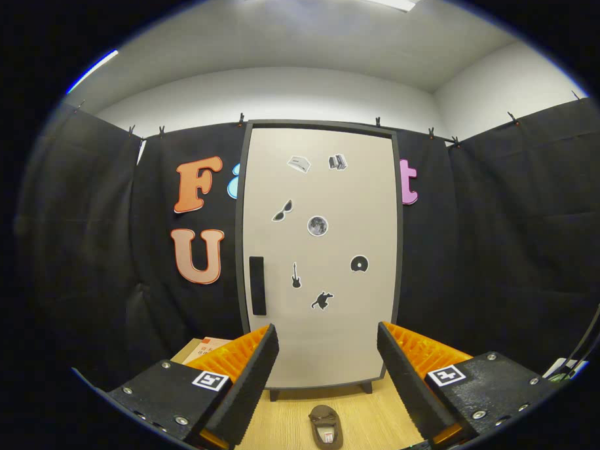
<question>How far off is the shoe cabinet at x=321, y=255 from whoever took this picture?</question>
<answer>45.0 cm</answer>
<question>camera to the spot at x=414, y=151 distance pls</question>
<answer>105.8 cm</answer>
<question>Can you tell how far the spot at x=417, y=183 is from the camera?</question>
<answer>103.3 cm</answer>
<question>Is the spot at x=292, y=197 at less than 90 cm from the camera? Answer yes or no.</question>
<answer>yes</answer>
